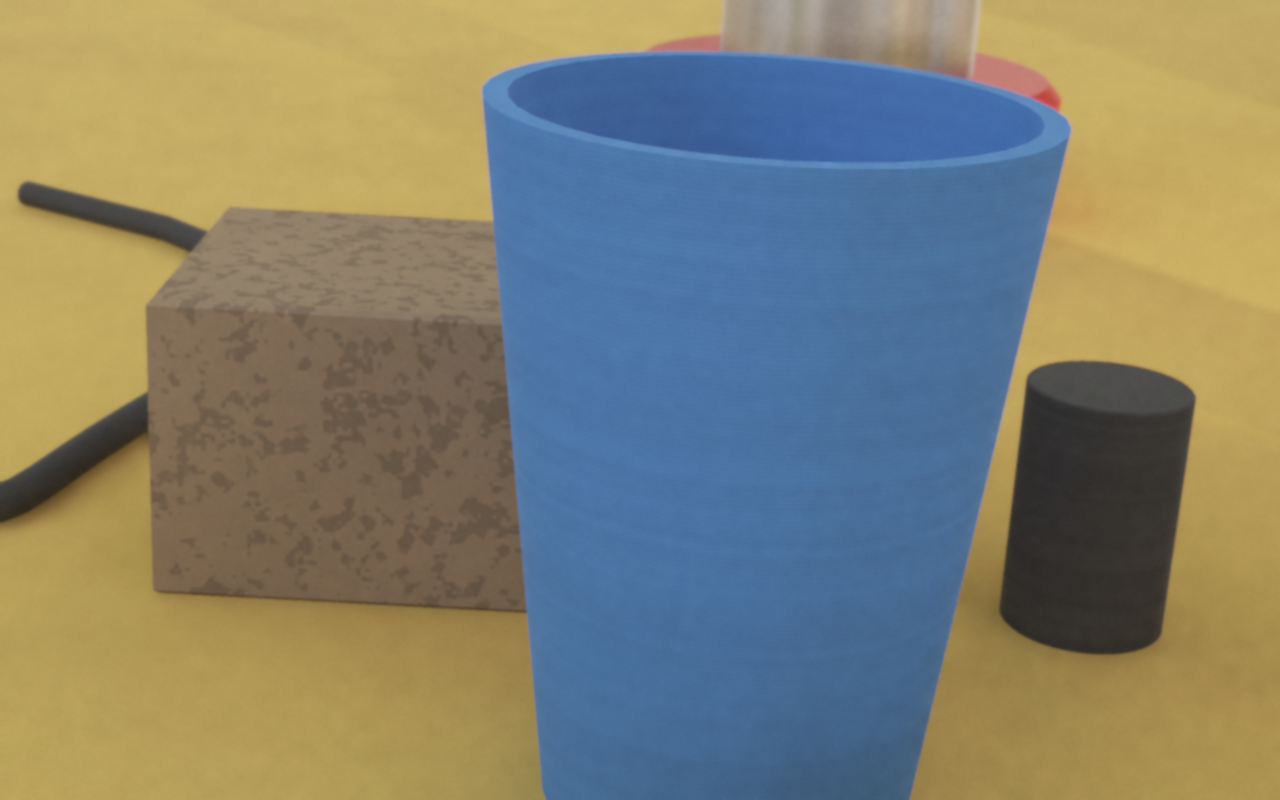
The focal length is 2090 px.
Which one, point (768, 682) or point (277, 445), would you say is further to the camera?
point (277, 445)

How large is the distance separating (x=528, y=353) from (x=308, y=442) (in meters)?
0.08

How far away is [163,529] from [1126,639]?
14.7cm

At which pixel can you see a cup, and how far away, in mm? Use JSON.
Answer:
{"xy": [753, 403], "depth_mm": 224}

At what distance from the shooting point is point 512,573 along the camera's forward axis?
1.044ft

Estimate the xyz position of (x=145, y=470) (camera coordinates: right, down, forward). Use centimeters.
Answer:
(-8.7, 1.2, 36.9)

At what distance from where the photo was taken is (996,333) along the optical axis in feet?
0.77

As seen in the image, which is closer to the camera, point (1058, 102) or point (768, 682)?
point (768, 682)

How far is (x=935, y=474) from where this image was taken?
0.773 feet

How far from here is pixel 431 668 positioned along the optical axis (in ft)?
0.99

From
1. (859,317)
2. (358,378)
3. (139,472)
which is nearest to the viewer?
(859,317)

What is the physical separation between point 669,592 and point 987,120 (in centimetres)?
7.3

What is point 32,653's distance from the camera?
300mm

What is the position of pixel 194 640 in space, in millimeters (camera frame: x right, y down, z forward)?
(-65, 35, 306)

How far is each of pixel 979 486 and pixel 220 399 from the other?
0.395 ft

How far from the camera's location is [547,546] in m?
0.25

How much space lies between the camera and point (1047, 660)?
31.5 cm

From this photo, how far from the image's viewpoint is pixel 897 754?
0.25 metres
